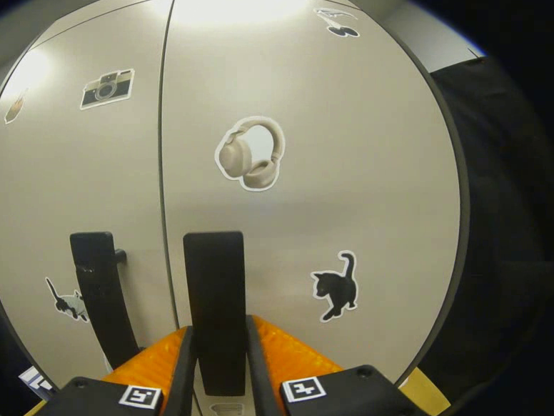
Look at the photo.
What's the camera's distance to pixel x=258, y=139? Round it.
15 cm or so.

What distance is pixel x=330, y=84 from the camera at? Round it.
Around 16 cm.

Quick one: depth of pixel x=383, y=291? Round it.
It's about 17 cm away.

Pixel x=222, y=251 and pixel x=351, y=135: which of them is farther from the lens?
The farther one is pixel x=351, y=135.

